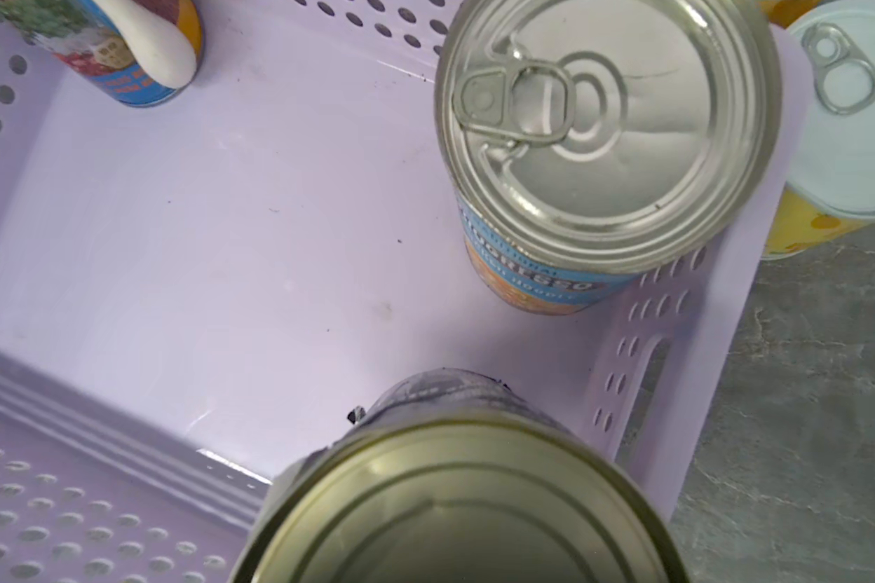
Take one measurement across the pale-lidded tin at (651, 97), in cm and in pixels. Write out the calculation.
Real span ~ 8.1 cm
Edges: (444, 155), (778, 63)
Span in pixels = sqrt((778 - 444)**2 + (155 - 63)**2) = 346 px
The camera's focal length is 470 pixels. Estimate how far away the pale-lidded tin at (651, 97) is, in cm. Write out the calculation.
Depth = focal length * real span / span in pixels = 470 * 8.1 / 346 = 11.0 cm
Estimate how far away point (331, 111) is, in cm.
23.8
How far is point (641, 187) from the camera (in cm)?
11.4
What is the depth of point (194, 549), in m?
0.203
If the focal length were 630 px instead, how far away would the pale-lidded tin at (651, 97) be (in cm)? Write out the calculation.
Depth = focal length * real span / span in pixels = 630 * 8.1 / 346 = 14.7 cm
